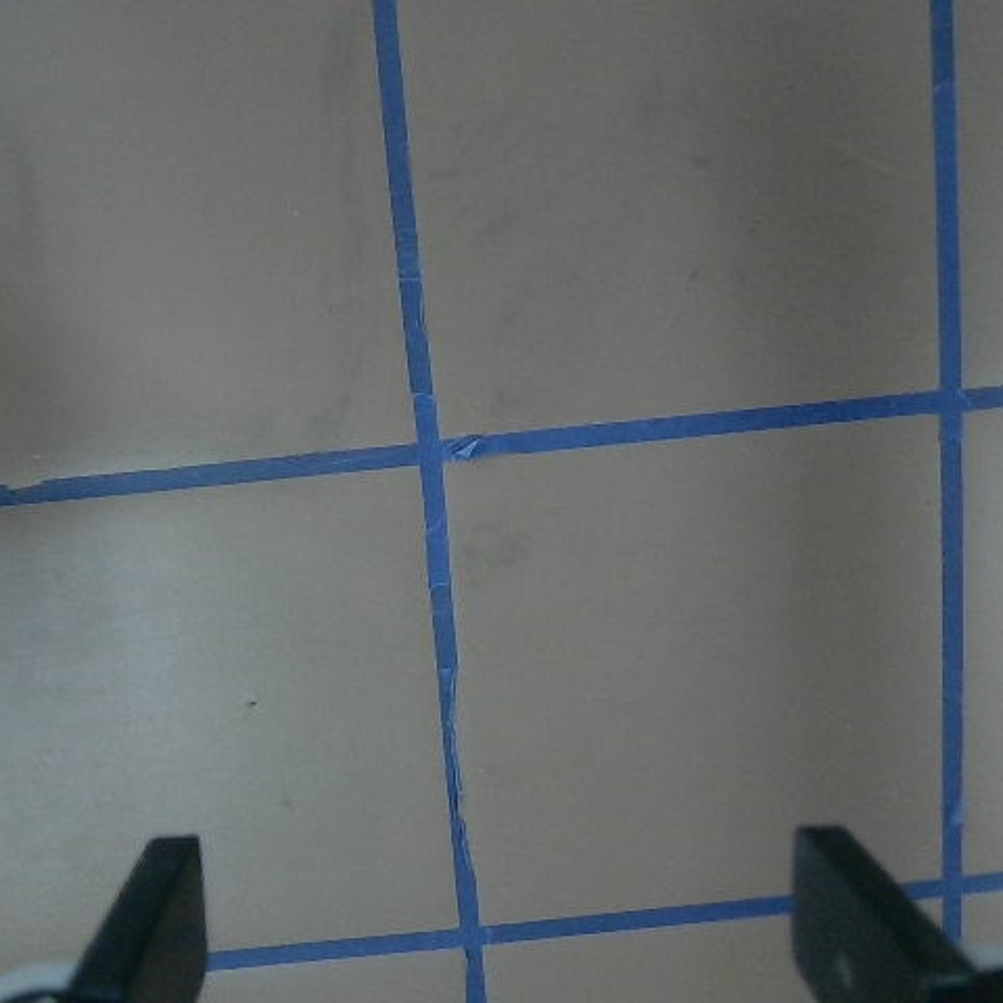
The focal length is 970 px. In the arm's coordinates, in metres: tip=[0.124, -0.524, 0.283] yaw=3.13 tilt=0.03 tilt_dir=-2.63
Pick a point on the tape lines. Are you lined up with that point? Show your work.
Tape lines: at (444, 630)
Where the gripper would land: (438, 576)
Offset right in the picture ≈ 0.001 m
Offset up in the picture ≈ -0.026 m
Picture right, in the arm's axes = (cos(yaw), sin(yaw)) = (cos(3.13), sin(3.13)) = (-1.000, 0.012)
Picture up, in the arm's axes = (-sin(yaw), cos(yaw)) = (-0.012, -1.000)
Move = offset right · picture right + offset up · picture up = 0.001 · (-1.000, 0.012) + (-0.026) · (-0.012, -1.000) = (-0.001, 0.026) m
Goal = tip + move = (0.124, -0.524) + (-0.001, 0.026) = (0.123, -0.498) m
Length of the move = √((-0.001)² + 0.026²) = 0.026 m
Lined up (within 0.02 m)? 0.026 ≥ 0.02, so no
